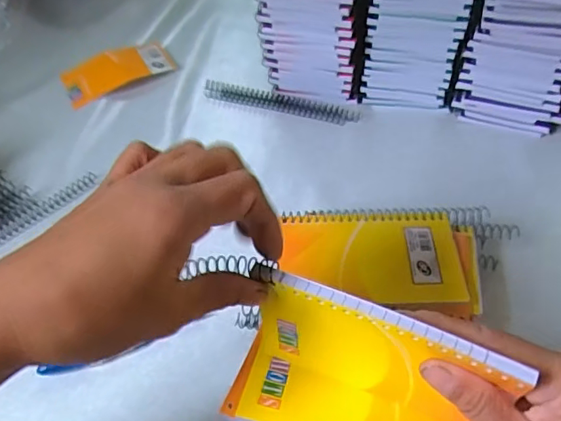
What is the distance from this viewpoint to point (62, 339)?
0.195m

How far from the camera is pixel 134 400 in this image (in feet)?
1.211

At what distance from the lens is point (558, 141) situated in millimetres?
505

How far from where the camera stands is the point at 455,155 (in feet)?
1.668

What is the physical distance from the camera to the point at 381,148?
522 mm

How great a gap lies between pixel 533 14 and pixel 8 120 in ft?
1.839

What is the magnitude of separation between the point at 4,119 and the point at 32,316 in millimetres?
502

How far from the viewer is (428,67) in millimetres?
518

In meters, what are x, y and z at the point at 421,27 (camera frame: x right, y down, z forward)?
(0.133, -0.172, 0.490)

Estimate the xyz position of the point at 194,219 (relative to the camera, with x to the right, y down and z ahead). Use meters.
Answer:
(-0.034, 0.004, 0.208)

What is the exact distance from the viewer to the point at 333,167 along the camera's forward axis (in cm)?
50.5

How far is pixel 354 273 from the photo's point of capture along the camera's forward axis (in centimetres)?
37.1

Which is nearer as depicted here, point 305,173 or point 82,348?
point 82,348

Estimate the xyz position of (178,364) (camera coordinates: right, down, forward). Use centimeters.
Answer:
(-7.6, 11.5, 38.6)

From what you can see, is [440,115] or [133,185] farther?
[440,115]

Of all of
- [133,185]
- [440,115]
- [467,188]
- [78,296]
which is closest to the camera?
[78,296]

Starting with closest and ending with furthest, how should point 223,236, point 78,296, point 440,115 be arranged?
point 78,296
point 223,236
point 440,115

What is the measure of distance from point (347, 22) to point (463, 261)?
25.1 cm

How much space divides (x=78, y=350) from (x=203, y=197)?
0.249 feet

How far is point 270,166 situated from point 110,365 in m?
0.228

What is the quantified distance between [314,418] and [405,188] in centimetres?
26.8

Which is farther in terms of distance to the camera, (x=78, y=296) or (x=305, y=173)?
(x=305, y=173)

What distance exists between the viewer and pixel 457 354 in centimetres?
22.0
